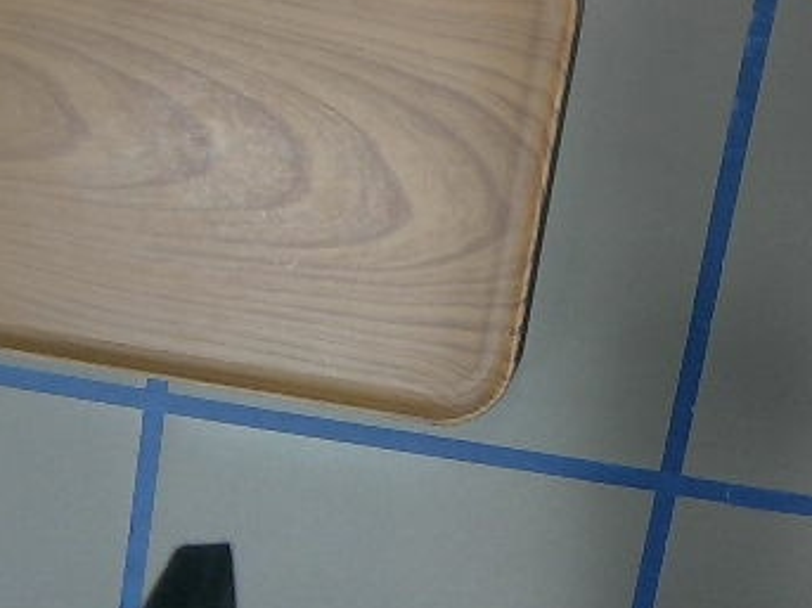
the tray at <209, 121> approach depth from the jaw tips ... 33.9 cm
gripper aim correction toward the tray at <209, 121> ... 13.5 cm left and 4.3 cm up
